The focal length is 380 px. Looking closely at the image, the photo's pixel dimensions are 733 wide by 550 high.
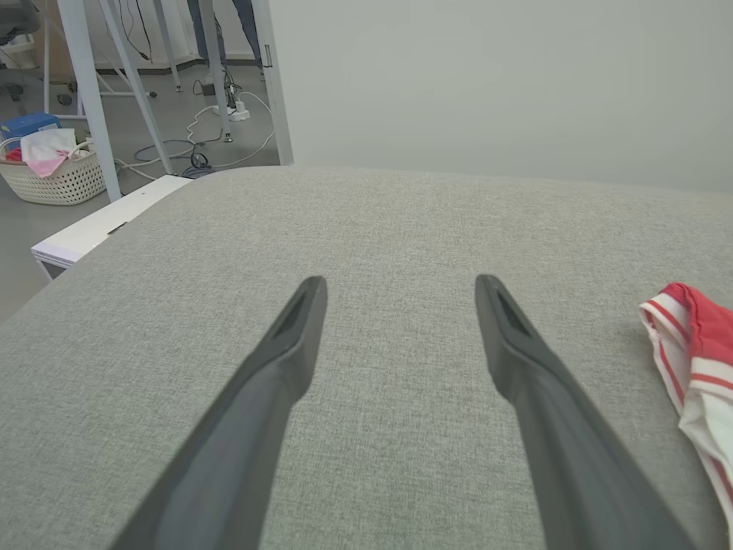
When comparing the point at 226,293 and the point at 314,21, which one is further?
the point at 314,21

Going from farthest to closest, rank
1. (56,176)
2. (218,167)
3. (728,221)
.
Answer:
(218,167)
(56,176)
(728,221)

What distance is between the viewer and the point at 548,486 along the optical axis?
0.061 m

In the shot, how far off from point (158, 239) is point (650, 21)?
0.673 m

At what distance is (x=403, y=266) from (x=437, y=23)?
0.451 m

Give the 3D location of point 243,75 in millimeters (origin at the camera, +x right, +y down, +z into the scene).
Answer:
(-853, -1398, 2567)

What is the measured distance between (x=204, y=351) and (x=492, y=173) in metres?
0.584

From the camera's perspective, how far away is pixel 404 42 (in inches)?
21.99

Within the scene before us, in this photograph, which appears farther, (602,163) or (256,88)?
(256,88)

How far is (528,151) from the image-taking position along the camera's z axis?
0.619 m

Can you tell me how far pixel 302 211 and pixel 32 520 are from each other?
0.902 ft

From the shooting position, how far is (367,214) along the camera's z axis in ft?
1.142

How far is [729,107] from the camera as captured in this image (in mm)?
503

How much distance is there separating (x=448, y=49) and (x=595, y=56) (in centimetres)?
21.4

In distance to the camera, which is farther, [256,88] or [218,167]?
[256,88]

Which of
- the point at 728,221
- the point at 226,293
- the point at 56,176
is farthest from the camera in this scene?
the point at 56,176

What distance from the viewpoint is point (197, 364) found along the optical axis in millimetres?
230

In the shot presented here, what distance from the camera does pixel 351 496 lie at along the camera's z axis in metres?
0.173

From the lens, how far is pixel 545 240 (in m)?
0.301

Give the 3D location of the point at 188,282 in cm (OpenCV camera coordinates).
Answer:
(-13.6, 0.5, 29.1)

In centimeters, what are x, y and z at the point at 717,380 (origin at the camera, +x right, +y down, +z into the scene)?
(17.0, 5.1, 16.8)

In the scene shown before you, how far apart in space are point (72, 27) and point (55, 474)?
103.4cm

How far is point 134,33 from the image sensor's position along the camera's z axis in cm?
230.6
